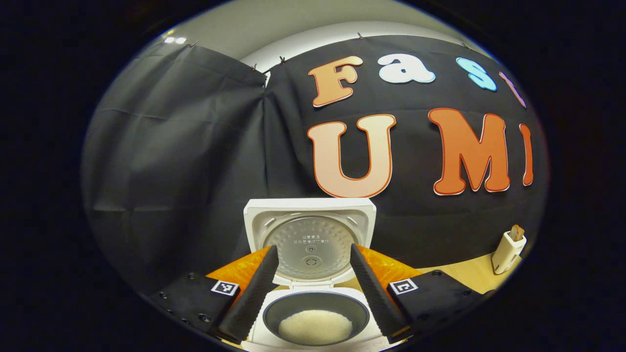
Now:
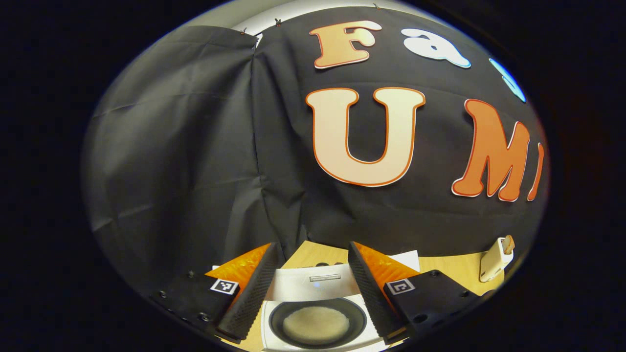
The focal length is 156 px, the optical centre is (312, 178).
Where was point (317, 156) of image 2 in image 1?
[317, 179]
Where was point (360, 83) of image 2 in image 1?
[347, 116]
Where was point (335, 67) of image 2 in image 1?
[328, 105]
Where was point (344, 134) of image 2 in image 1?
[337, 159]
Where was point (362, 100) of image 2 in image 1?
[348, 129]
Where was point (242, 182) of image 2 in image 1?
hidden
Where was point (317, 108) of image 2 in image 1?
[316, 140]
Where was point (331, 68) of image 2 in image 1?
[325, 106]
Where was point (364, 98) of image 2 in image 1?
[350, 127]
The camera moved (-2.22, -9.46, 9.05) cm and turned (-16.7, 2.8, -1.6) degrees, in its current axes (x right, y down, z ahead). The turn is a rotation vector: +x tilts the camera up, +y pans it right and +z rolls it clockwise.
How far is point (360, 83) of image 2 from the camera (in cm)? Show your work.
Match in image 1: (347, 116)
Lens distortion: too large to triangulate
Depth ≈ 35.9 cm
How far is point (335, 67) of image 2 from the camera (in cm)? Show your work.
Match in image 1: (328, 105)
Lens distortion: too large to triangulate
Depth ≈ 38.4 cm
